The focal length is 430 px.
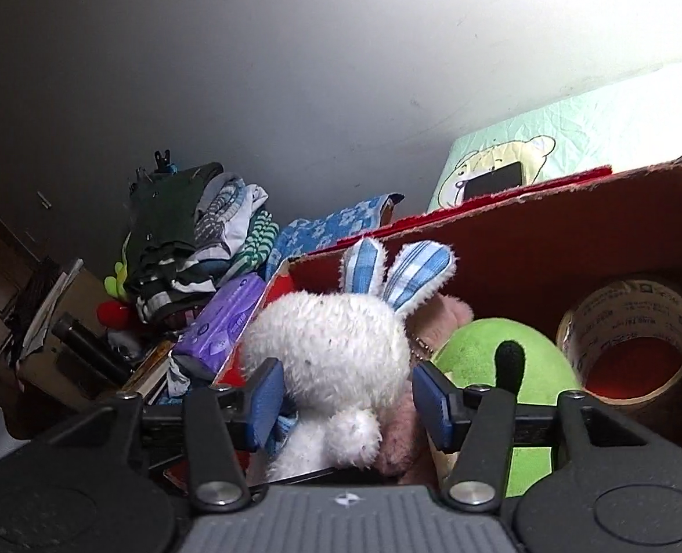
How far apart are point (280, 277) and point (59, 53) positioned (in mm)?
942

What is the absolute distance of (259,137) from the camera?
77.7 cm

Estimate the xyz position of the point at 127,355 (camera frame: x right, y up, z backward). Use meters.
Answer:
(-0.495, -0.186, -0.911)

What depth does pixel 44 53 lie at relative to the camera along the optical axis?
789 mm

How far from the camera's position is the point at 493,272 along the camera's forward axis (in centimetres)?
25.3

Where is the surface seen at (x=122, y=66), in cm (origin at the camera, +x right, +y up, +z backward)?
(-46.5, 43.8, -75.3)

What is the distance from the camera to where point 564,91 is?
493 mm

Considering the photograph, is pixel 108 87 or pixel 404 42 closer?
pixel 404 42

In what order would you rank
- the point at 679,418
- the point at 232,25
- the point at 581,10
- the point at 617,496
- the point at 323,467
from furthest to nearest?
the point at 232,25, the point at 581,10, the point at 679,418, the point at 323,467, the point at 617,496

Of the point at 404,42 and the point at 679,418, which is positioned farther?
the point at 404,42

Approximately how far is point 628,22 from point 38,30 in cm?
119.3

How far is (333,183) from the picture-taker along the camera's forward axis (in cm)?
80.0

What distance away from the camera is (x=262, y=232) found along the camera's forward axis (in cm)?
76.2

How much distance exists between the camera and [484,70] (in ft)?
1.713

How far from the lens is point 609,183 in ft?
0.576

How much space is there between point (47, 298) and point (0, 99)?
71.4 centimetres

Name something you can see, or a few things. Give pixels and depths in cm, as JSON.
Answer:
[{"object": "green toy", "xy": [540, 356], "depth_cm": 17.7}, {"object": "tape roll", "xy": [628, 333], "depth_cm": 23.7}, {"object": "red box", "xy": [639, 228], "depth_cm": 18.3}, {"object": "white rabbit toy", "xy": [331, 356], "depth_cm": 16.7}]

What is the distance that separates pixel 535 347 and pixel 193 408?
153 millimetres
